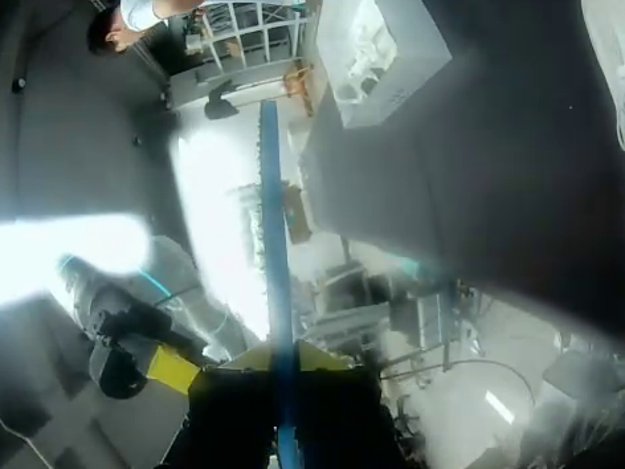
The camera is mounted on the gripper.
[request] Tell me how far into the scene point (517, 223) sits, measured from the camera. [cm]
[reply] Approximately 32.0 cm.
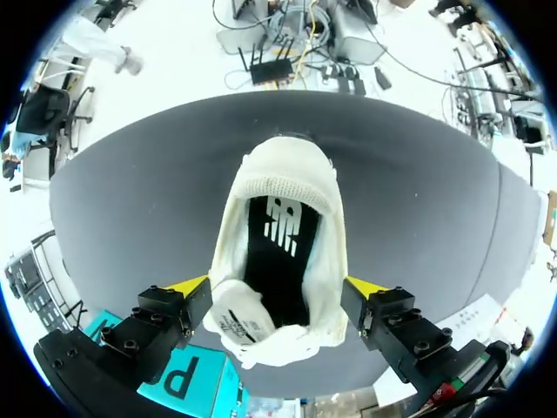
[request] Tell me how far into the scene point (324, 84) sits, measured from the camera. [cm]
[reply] Approximately 68.3 cm.
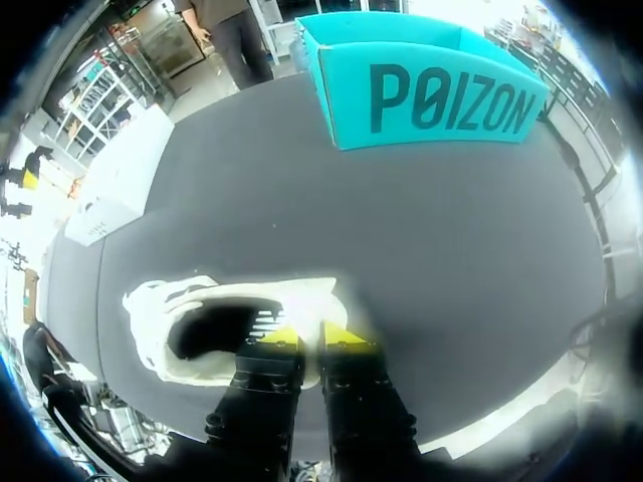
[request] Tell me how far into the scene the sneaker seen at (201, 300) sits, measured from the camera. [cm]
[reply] Approximately 14.4 cm.
